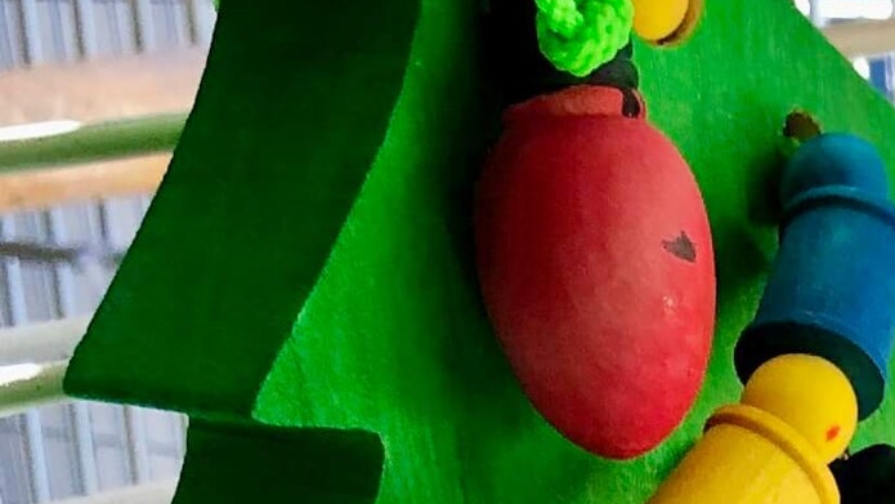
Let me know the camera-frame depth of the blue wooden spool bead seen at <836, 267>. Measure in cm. 42.3
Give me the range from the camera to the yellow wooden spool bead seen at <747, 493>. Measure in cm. 40.4
